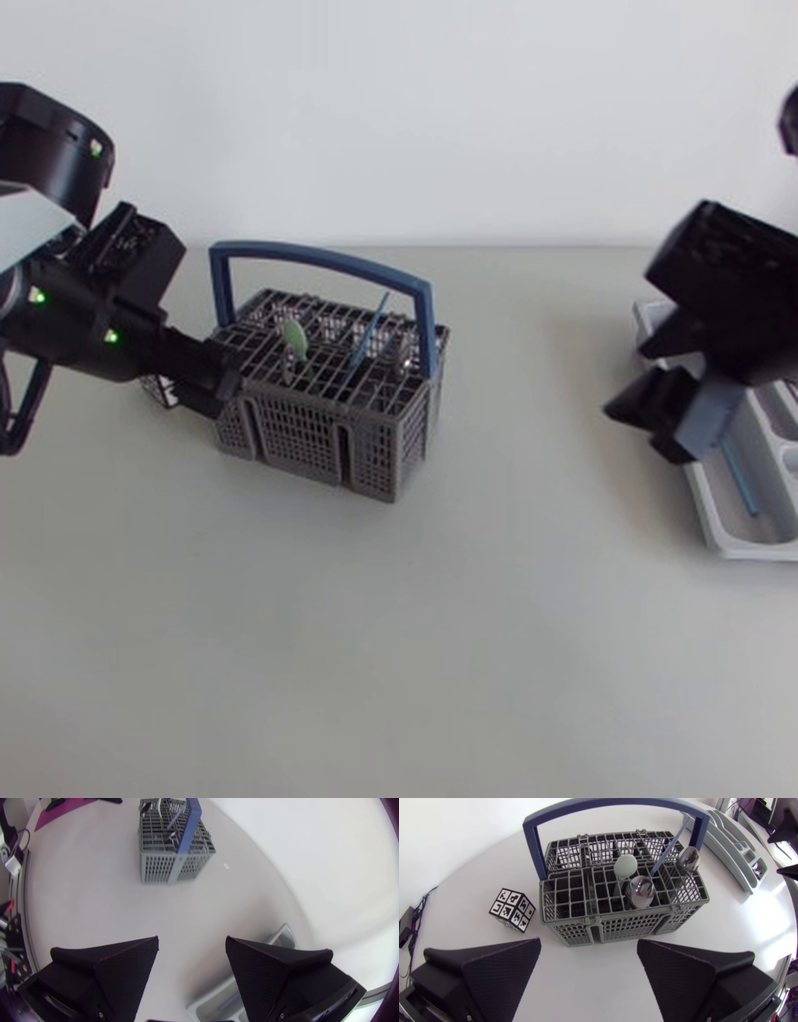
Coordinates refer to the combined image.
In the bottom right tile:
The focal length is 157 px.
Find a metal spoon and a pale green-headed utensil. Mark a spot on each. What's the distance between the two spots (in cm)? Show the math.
Metal spoon: at (641, 891), depth ≈ 15.0 cm
Pale green-headed utensil: at (625, 862), depth ≈ 14.6 cm
Difference across the image ≈ 3.3 cm
Depth difference = 15.0 - 14.6 = 0.4 cm
Straight-line distance = √(difference across the image² + depth difference²) = √(3.3² + 0.4²) = 3.3 cm
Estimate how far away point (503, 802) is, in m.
0.382
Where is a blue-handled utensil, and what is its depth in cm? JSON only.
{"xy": [660, 861], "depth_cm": 17.9}
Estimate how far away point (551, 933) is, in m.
0.288
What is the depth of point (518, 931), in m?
0.298
